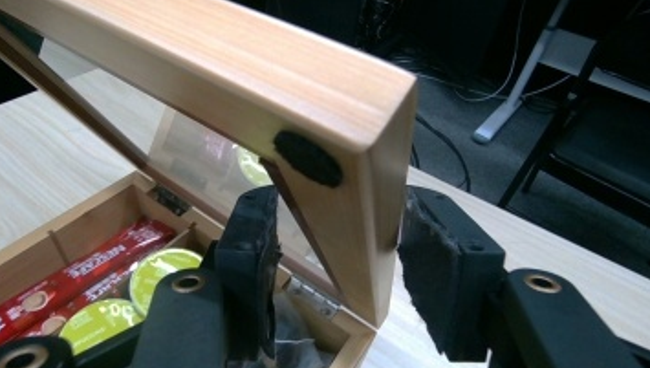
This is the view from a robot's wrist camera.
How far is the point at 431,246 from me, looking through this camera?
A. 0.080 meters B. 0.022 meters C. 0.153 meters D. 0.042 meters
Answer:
A.
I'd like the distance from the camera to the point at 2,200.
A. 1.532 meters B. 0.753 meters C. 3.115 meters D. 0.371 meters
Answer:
D.
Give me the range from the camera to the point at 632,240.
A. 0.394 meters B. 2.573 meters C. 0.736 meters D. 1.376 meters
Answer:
D.
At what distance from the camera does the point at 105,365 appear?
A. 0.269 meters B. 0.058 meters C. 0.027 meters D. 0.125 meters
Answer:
B.
